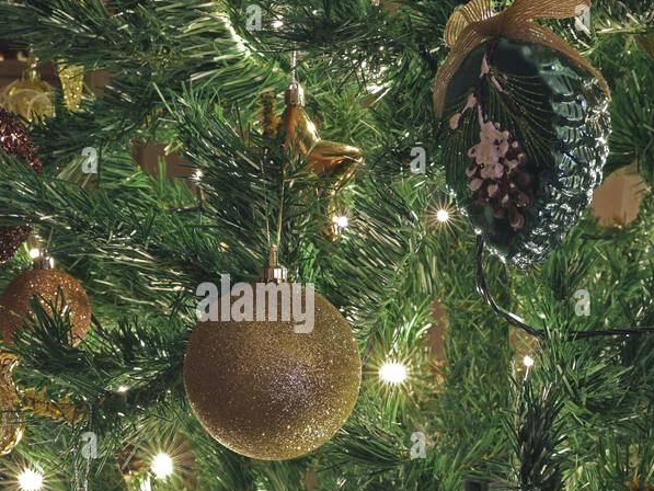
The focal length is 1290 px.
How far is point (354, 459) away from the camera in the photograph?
0.99 m

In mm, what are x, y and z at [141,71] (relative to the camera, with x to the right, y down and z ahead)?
(-145, -135, 1021)

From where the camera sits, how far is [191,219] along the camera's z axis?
0.99 m

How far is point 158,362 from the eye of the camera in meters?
0.96

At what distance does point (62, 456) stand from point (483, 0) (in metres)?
0.47

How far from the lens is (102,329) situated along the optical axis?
952mm

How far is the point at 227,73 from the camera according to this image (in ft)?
3.41

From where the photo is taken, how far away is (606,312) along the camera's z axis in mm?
964

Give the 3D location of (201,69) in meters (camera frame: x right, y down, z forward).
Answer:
(-0.10, -0.14, 1.03)

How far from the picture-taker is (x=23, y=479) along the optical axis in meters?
1.11

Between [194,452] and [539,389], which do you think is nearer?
[539,389]

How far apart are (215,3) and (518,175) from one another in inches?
11.1

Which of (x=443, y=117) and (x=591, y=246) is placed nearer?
(x=443, y=117)

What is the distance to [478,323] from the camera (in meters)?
1.11

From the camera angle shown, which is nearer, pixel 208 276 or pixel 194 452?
pixel 208 276

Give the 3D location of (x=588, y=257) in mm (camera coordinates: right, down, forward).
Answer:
(202, 10, 1018)

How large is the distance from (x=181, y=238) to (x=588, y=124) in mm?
300

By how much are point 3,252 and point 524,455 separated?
0.48 meters

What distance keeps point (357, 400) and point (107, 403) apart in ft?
0.65

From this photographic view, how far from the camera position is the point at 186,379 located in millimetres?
900

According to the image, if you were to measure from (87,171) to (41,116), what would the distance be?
11 cm
